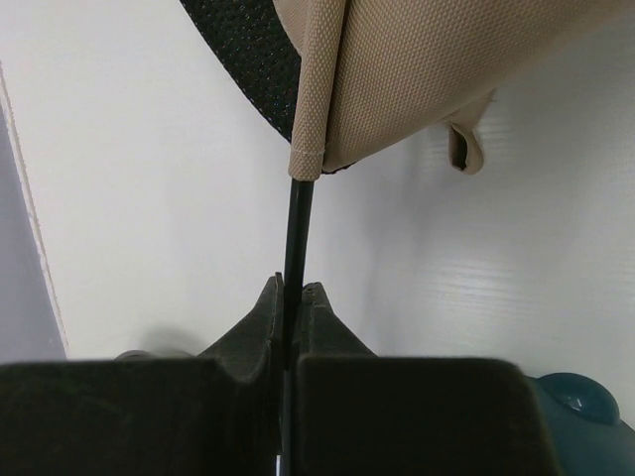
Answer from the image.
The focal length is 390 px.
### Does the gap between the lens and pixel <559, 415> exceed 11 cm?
Yes

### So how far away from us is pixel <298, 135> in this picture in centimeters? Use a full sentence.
From the lens, pixel <298, 135> is about 9.5 cm away.

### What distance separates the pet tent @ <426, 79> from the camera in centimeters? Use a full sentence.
The pet tent @ <426, 79> sits 8.6 cm from the camera.

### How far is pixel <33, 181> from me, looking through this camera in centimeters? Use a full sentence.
Judging by eye, pixel <33, 181> is 36.2 cm from the camera.

